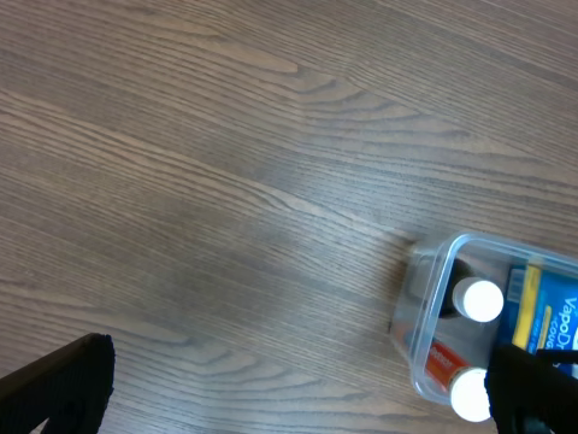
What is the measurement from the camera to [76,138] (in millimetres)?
370

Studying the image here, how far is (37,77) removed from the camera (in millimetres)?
368

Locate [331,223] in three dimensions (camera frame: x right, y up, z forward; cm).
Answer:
(4.2, -0.7, 38.4)

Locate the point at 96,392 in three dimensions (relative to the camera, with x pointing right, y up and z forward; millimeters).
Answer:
(-44, -40, 89)

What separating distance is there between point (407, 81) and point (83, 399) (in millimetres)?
388

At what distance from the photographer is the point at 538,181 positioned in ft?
1.305

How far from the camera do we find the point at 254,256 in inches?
14.92

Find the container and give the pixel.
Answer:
(424, 300)

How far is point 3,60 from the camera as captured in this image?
0.367m

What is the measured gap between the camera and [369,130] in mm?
387

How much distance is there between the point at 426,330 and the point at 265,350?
160mm

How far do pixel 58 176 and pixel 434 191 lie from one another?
362mm

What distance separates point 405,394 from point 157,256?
280mm

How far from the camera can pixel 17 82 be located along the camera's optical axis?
36.7 cm

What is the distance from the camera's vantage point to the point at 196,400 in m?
0.375

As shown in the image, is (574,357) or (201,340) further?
(201,340)

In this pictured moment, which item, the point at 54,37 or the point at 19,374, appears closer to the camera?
the point at 19,374

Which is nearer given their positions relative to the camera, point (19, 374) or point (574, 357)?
point (19, 374)
